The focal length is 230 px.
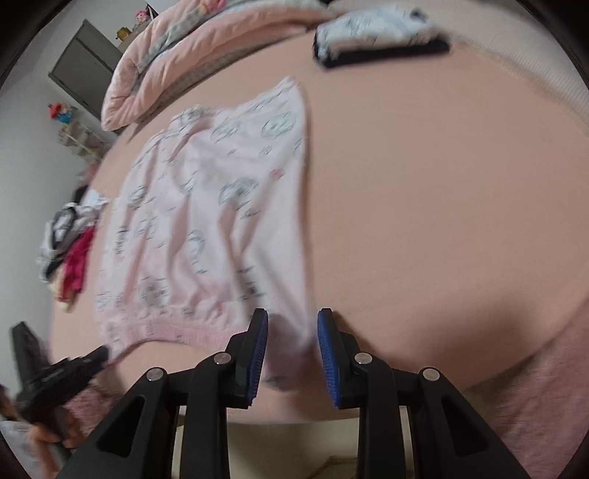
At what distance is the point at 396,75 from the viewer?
195mm

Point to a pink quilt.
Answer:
[191, 55]

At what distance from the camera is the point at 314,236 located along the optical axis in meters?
0.16

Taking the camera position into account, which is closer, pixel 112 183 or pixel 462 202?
pixel 462 202

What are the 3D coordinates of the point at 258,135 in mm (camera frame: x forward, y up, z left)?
(234, 137, 40)

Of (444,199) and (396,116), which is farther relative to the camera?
(396,116)

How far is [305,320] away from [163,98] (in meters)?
0.97

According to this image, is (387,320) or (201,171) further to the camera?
(201,171)

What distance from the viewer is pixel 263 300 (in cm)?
14.4

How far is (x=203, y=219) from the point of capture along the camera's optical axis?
0.20 m

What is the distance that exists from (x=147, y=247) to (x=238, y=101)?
0.28 metres

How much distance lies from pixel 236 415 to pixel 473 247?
0.19 meters

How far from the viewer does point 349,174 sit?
0.17 meters

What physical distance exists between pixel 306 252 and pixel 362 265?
39mm

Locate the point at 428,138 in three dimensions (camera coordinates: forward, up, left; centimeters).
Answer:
(14.8, 9.8, -11.3)

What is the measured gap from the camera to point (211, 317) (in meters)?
0.15

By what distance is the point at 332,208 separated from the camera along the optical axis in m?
0.16

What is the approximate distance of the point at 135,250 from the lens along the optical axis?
23.7 centimetres
